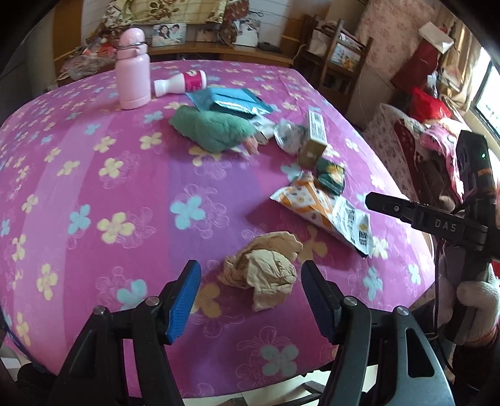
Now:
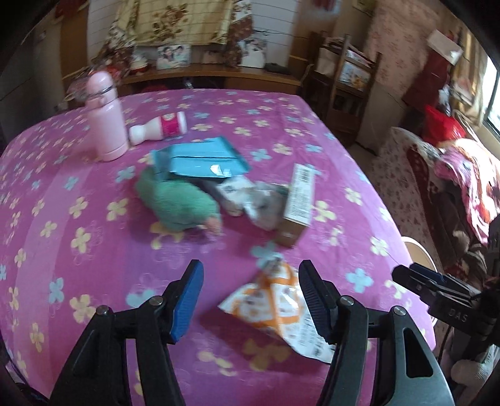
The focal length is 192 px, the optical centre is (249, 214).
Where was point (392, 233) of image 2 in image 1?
[386, 176]
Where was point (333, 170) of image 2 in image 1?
[333, 126]
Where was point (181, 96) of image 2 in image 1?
[189, 65]
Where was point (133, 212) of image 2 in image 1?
[169, 141]
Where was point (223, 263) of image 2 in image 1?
[260, 175]
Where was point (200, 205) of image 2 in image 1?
[244, 124]
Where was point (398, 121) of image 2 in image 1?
[386, 100]
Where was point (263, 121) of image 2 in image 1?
[269, 86]
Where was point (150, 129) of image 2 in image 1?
[174, 83]
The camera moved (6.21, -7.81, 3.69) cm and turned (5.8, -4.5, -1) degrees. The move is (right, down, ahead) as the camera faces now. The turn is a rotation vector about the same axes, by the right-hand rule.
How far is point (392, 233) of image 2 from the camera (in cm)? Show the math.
Match in image 1: (386, 176)
Lens distortion: too large to triangulate
Depth by eye ≈ 27.5 cm
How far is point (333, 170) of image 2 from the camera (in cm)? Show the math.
Match in image 1: (333, 126)
Lens distortion: too large to triangulate
Depth by eye ≈ 35.2 cm
